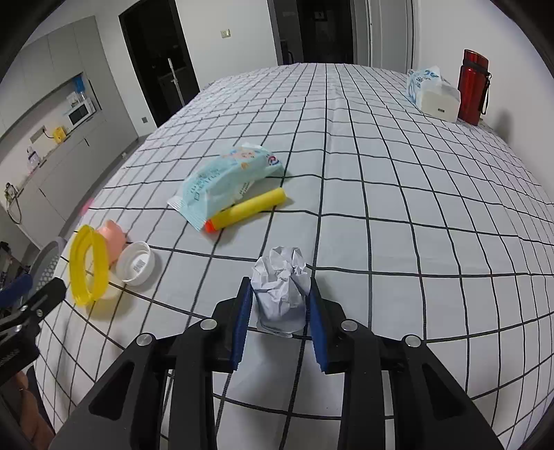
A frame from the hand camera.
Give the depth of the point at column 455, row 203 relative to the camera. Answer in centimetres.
16 centimetres
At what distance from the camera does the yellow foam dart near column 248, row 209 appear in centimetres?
17 centimetres
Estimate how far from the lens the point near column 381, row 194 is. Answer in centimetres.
17 centimetres
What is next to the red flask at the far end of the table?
A white tissue pack or box is next to the red flask.
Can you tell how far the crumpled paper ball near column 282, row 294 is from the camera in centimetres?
10 centimetres
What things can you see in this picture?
crumpled ball, yellow stick, tissue packs, yellow ring, white roll, pink object, red flask, gripper, table
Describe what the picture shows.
A black gripper reaches toward a crumpled silvery-white ball on a white table with a dark grid pattern, with several small items scattered around it.
